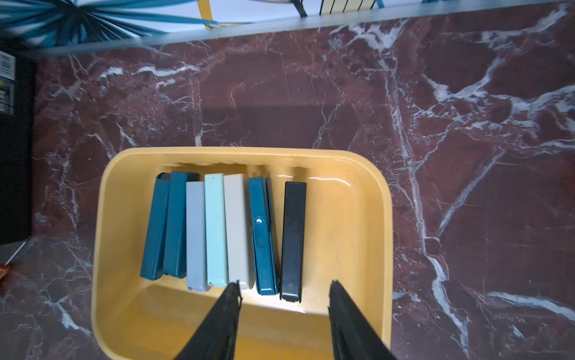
<question>How far laterally do the gripper fingers have to travel to be aligned with the yellow tray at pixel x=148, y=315 (inches)?</question>
<answer>8.0 left</answer>
<question>Along the approach axis only, how far from the fingertips to the yellow tray (inches)? Digits only.</question>
<answer>4.8</answer>
